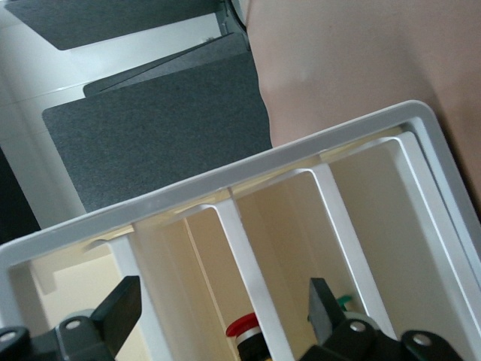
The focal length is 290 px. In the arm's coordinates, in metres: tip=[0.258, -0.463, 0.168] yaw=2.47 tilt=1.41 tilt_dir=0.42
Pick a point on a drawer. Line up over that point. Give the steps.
Drawer: pixel (225, 199)
Where the gripper would land: (479, 192)
Offset right in the image ~ -0.051 m
Offset up in the image ~ 0.007 m (measured in the arm's xy plane; from this camera angle, the point appears below the landing spot)
Image right, in the arm's axes = (cos(yaw), sin(yaw)) = (cos(2.47), sin(2.47)) = (-0.783, 0.622)
Image up, in the arm's axes = (-sin(yaw), cos(yaw)) = (-0.622, -0.783)
Move = offset right * image right + offset up * image up = -0.051 * (-0.783, 0.622) + 0.007 * (-0.622, -0.783) = (0.036, -0.037) m
Goal = tip + move = (0.258, -0.463) + (0.036, -0.037) = (0.294, -0.500) m
Length of the move = sqrt(0.036**2 + (-0.037)**2) = 0.052 m
Lined up already (within 0.02 m)? 0.052 >= 0.02, so no
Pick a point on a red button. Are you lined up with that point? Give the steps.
Red button: pixel (243, 329)
Where the gripper would land: (479, 192)
Offset right in the image ~ 0.024 m (measured in the arm's xy plane; from this camera angle, the point appears left of the landing spot)
Offset up in the image ~ -0.098 m
Image right, in the arm's axes = (cos(yaw), sin(yaw)) = (cos(2.47), sin(2.47)) = (-0.783, 0.622)
Image up, in the arm's axes = (-sin(yaw), cos(yaw)) = (-0.622, -0.783)
Move = offset right * image right + offset up * image up = 0.024 * (-0.783, 0.622) + (-0.098) * (-0.622, -0.783) = (0.042, 0.092) m
Goal = tip + move = (0.258, -0.463) + (0.042, 0.092) = (0.300, -0.371) m
Length of the move = sqrt(0.042**2 + 0.092**2) = 0.101 m
Lined up (within 0.02 m)? 0.101 >= 0.02, so no
